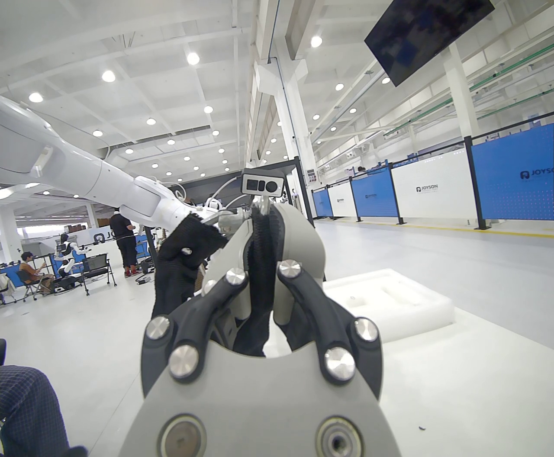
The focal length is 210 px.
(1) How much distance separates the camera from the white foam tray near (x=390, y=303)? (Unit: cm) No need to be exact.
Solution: 42 centimetres
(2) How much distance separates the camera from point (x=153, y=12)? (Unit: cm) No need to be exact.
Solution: 262 centimetres
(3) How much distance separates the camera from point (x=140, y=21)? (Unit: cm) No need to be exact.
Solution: 268 centimetres
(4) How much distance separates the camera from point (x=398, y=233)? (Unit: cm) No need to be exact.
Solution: 325 centimetres
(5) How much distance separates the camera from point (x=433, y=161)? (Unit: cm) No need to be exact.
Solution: 288 centimetres
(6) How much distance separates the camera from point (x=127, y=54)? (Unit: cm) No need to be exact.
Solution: 313 centimetres
